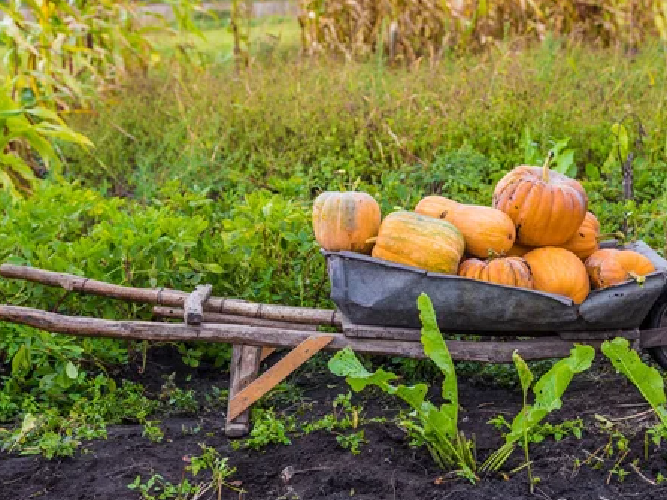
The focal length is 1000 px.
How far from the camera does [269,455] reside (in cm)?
311

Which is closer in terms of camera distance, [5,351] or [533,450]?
[533,450]

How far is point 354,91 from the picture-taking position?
6.47m

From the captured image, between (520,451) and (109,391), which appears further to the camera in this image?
(109,391)

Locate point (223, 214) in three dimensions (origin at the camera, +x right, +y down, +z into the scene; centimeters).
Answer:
(-55, -18, 496)

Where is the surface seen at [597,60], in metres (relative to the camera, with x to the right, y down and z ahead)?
(1.99, -1.43, 7.54)

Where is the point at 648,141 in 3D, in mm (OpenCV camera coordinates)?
(1775, -614, 5632)

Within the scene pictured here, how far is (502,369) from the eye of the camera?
12.4 ft

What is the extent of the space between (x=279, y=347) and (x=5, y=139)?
2.82 meters

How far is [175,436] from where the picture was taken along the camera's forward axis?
332 cm

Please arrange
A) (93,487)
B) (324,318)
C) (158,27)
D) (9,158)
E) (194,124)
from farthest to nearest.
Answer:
(158,27) > (194,124) > (9,158) > (324,318) > (93,487)

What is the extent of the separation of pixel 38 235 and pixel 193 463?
1500 millimetres

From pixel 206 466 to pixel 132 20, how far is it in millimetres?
5595

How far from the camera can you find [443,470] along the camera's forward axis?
2.95m

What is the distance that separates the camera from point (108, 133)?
6567mm

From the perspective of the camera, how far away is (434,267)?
3210 millimetres

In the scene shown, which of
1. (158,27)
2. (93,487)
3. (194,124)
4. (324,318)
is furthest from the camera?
(158,27)

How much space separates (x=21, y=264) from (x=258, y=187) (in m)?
2.04

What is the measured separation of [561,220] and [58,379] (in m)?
1.84

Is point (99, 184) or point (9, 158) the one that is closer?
point (9, 158)

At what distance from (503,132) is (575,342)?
281 centimetres

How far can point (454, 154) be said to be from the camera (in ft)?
17.5

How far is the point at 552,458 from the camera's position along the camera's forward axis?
2890mm
